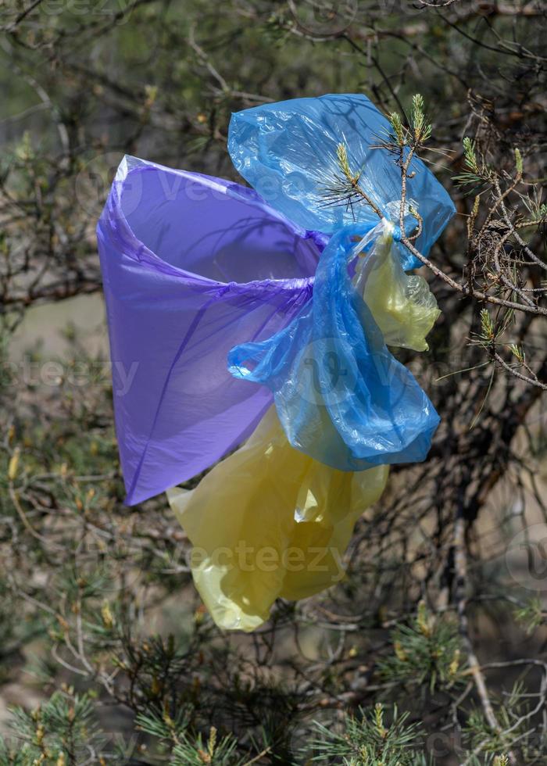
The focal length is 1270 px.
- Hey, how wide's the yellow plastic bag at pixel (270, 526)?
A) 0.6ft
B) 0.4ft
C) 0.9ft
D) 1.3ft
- C)
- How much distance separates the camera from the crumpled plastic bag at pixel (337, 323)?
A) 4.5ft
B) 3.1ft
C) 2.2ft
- A)
